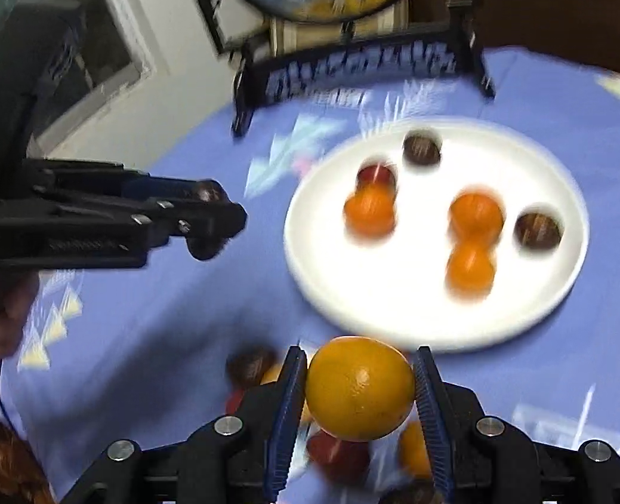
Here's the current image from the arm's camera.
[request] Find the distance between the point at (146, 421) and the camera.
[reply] 27.0 cm.
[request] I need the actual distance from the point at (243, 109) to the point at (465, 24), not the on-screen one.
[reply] 35.7 cm.
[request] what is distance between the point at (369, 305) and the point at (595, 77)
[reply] 54.3 cm.
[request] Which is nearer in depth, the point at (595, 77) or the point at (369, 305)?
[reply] The point at (369, 305).
